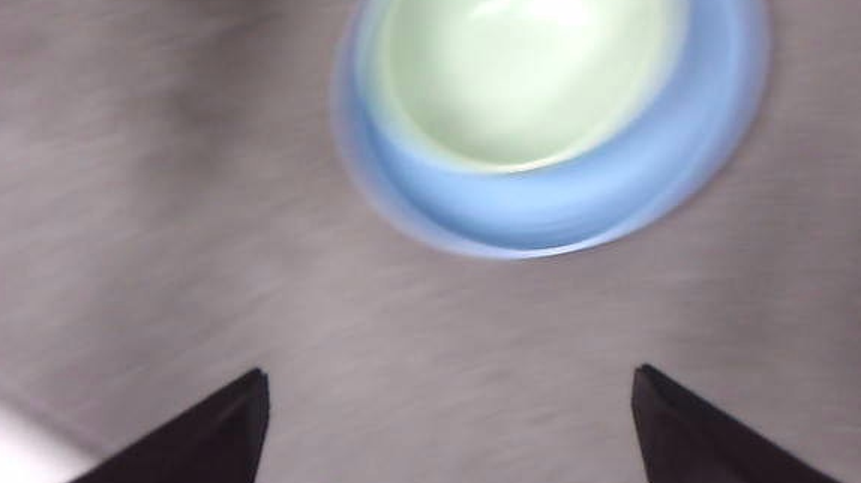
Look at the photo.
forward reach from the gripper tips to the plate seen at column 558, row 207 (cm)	21.6
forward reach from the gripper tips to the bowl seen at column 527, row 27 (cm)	28.1
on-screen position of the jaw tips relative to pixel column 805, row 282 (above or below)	below
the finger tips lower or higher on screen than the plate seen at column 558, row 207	lower
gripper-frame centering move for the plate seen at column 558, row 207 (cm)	right 5.4, down 4.2
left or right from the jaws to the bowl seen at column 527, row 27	right
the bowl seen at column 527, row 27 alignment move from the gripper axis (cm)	right 4.2, up 4.0
